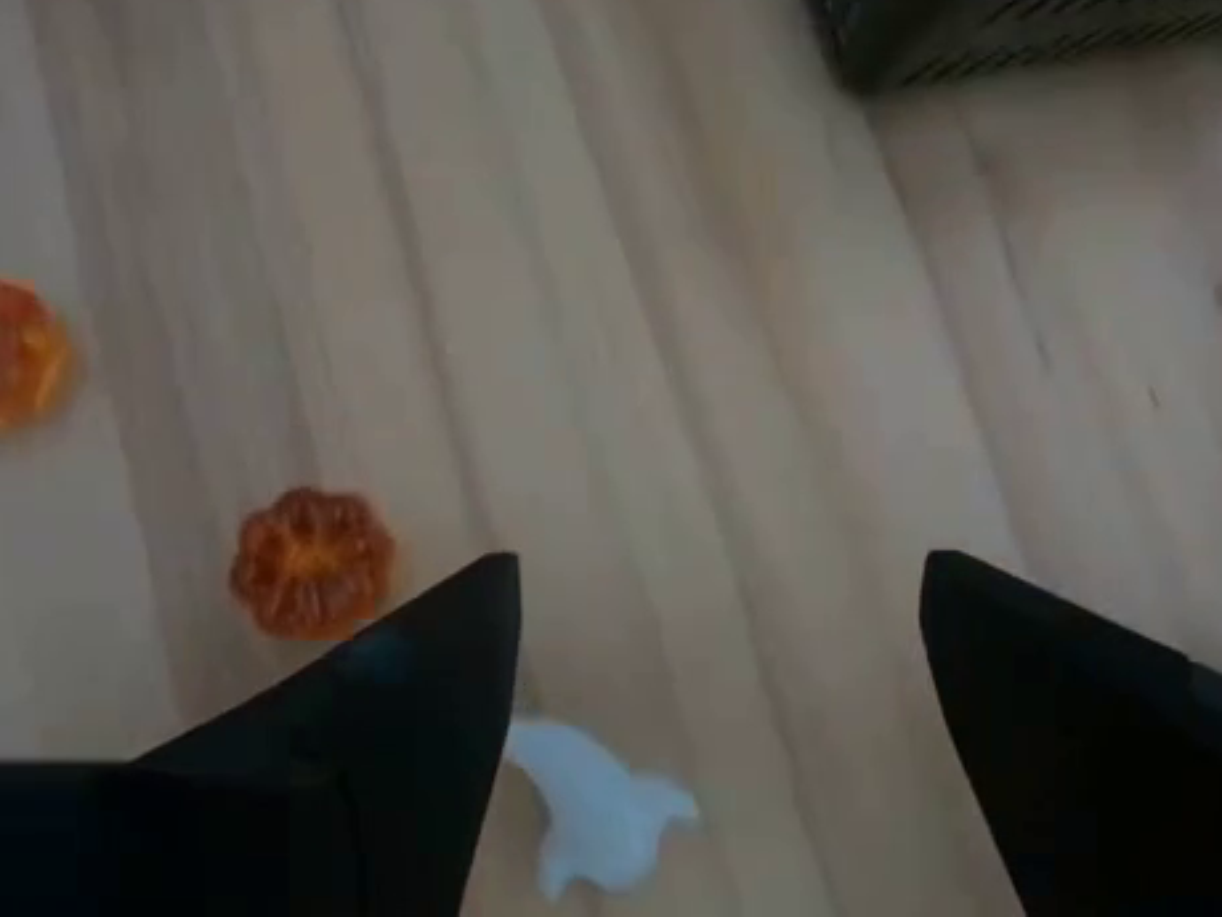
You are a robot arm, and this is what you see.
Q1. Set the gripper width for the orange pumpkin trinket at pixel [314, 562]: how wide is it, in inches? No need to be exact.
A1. Approximately 1 inch.

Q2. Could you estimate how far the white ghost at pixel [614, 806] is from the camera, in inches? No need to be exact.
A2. Approximately 5 inches.

